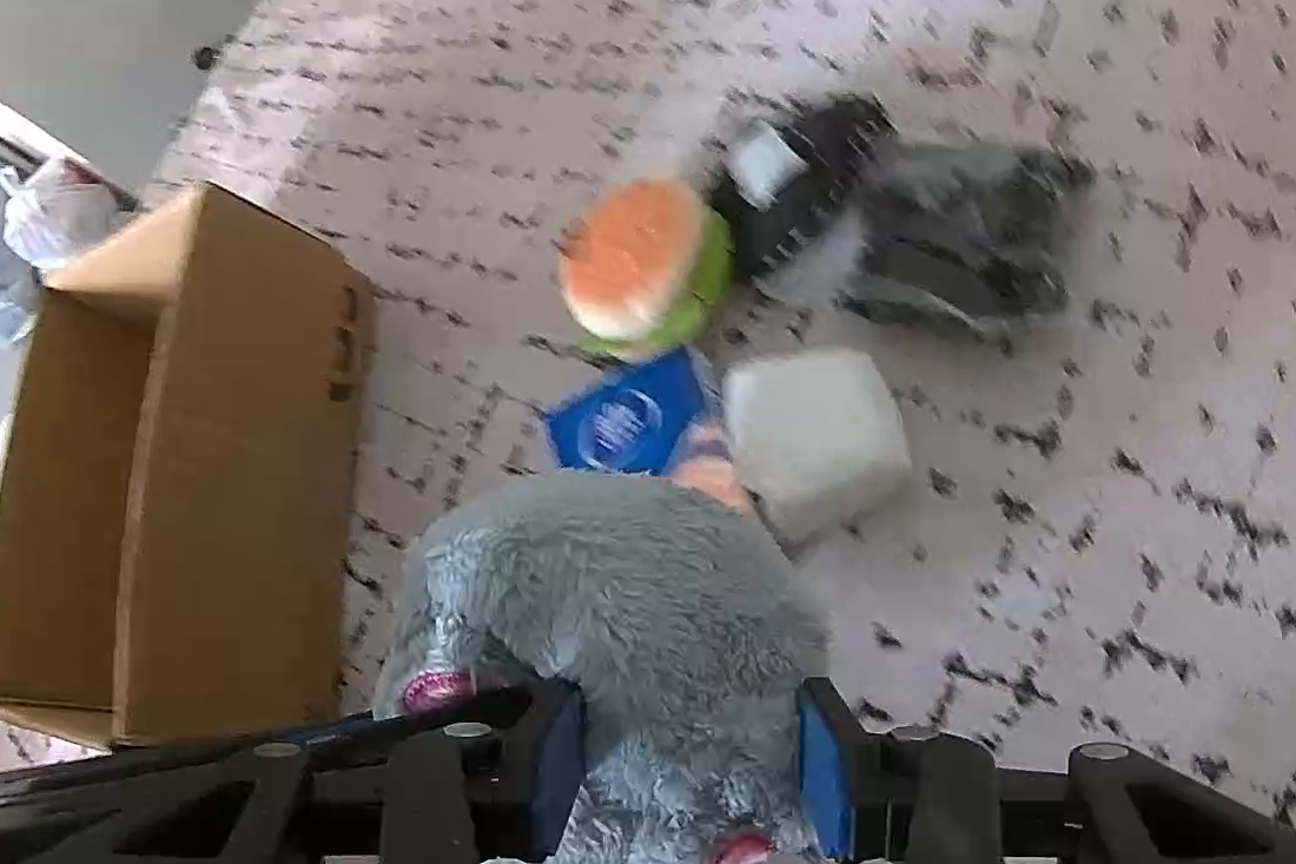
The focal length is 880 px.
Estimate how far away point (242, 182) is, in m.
0.43
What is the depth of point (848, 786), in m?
0.09
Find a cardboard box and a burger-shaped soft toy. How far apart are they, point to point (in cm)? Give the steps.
Cardboard box: pixel (160, 595), depth ≈ 24.0 cm
Burger-shaped soft toy: pixel (645, 270), depth ≈ 25.1 cm
Gap in the image plane ≈ 18.2 cm
Depth gap = 25.1 - 24.0 = 1.1 cm
Straight-line distance = sqrt(gap in the image plane^2 + depth gap^2) = sqrt(18.2^2 + 1.1^2) = 18.2 cm
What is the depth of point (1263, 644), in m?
0.19
